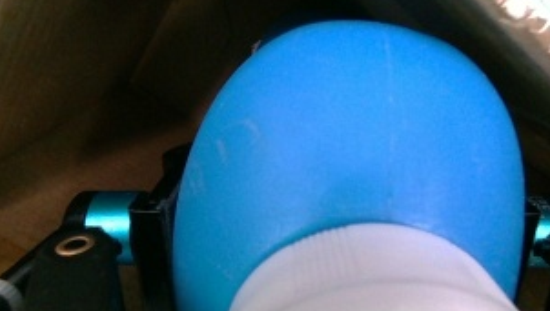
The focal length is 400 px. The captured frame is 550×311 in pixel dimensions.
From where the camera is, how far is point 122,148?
151 millimetres

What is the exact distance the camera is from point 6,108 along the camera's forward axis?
0.09 metres

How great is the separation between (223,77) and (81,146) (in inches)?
3.72

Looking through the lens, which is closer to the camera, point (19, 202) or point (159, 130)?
point (19, 202)

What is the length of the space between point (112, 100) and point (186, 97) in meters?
0.04

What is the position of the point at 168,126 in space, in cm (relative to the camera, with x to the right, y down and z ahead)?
(-5.3, -1.4, 19.6)

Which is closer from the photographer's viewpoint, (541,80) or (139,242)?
(541,80)

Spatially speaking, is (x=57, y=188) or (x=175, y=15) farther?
(x=175, y=15)

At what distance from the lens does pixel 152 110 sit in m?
0.20

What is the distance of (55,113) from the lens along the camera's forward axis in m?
0.12

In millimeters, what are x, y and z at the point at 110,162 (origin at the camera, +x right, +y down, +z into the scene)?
(-57, 3, 138)

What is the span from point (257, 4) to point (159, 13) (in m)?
0.05

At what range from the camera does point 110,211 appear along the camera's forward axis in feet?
0.27

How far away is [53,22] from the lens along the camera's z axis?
0.09 m

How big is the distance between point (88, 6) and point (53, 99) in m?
0.03

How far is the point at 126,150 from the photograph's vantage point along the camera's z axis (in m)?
0.15

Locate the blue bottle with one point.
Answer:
(350,166)

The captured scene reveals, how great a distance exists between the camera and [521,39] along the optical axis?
0.05 metres
